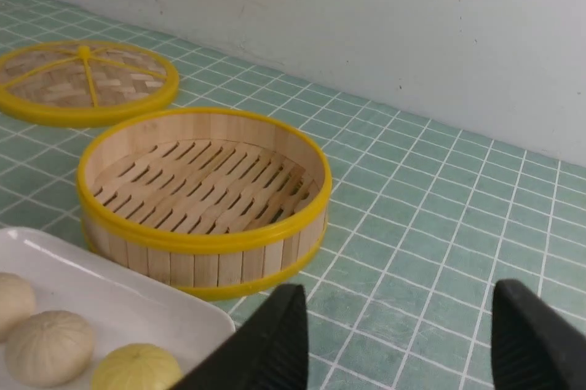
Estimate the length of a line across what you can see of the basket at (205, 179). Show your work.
Physical size ≈ 21.3 cm
Edge pixels: (76, 183), (326, 221)
Size in the image = sqrt((326 - 76)^2 + (221 - 183)^2) = 253 px
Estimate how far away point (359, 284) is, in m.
0.514
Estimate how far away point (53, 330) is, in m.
0.367
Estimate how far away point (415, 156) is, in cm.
72.8
